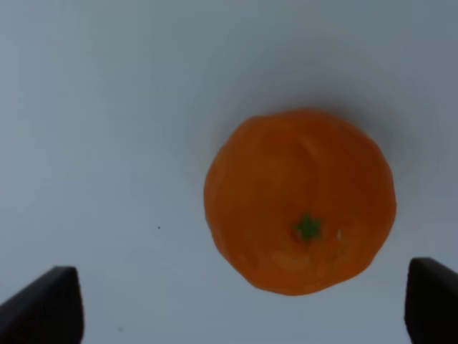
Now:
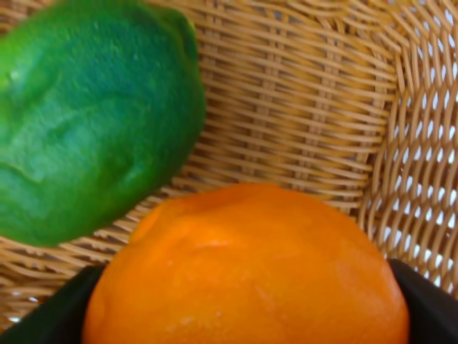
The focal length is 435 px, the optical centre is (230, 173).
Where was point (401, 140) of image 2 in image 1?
out of view
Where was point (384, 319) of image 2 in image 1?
moved
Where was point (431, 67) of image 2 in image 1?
out of view
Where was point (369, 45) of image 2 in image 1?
out of view
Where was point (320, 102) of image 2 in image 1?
out of view
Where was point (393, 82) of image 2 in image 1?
out of view
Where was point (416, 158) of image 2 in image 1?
out of view
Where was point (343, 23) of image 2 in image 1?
out of view
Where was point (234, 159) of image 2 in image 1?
out of view
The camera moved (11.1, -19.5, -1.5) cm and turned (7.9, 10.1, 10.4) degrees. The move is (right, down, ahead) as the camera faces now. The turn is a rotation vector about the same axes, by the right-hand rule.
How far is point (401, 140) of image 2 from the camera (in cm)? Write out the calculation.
In image 1: out of view, so can't triangulate
Depth by eye ≈ 19.6 cm
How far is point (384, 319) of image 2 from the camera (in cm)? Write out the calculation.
In image 1: it moved, so can't triangulate
Depth by eye ≈ 8.7 cm
